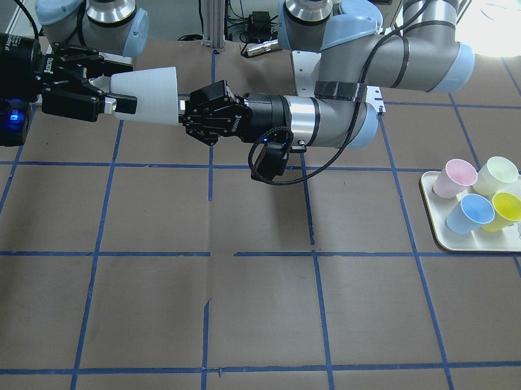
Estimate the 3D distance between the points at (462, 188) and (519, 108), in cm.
41.3
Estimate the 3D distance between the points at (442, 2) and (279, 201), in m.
0.52
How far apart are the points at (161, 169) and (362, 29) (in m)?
0.58
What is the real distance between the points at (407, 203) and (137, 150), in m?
0.70
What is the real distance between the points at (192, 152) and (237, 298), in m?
0.40
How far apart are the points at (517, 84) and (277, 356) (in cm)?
111.4
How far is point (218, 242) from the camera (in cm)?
86.9
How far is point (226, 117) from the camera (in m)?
0.54
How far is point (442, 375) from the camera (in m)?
0.75
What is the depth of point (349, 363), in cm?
74.9
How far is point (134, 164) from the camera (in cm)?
96.4
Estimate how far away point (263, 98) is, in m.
0.55
